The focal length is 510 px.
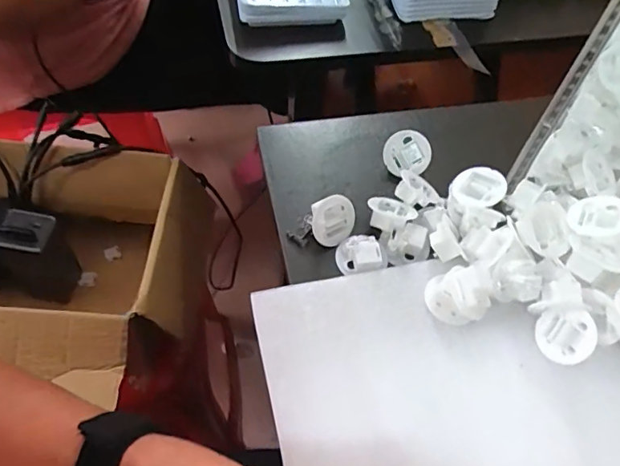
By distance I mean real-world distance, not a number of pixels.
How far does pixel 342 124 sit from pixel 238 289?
69.9 cm

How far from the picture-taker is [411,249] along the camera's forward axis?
1.076ft

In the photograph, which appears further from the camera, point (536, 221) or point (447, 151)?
point (447, 151)

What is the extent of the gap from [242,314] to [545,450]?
2.878 ft

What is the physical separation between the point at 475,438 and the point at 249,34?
0.378 m

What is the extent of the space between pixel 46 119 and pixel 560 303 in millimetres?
745

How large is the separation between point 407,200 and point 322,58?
17.9 cm

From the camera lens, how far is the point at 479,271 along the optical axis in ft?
0.944

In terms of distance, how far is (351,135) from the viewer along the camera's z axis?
15.38 inches

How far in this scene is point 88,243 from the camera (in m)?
0.670

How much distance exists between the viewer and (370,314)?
0.299 meters

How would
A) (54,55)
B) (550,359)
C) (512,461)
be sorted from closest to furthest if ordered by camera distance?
(512,461) < (550,359) < (54,55)

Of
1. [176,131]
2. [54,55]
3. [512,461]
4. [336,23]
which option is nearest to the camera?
[512,461]

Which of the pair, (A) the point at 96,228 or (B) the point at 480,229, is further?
(A) the point at 96,228

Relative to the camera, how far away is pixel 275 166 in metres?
0.370

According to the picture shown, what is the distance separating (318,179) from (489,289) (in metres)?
0.141

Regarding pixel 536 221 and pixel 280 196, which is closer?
pixel 536 221

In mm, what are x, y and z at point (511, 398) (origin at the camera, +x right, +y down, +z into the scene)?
(109, 90, 274)

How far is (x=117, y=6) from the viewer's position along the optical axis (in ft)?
2.115

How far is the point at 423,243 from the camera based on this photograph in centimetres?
32.6

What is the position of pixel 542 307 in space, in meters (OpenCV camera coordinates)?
(0.134, 0.043, 0.290)

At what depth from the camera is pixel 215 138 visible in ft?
4.552

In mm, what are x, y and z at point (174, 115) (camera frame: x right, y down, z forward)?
(-346, -299, 1295)
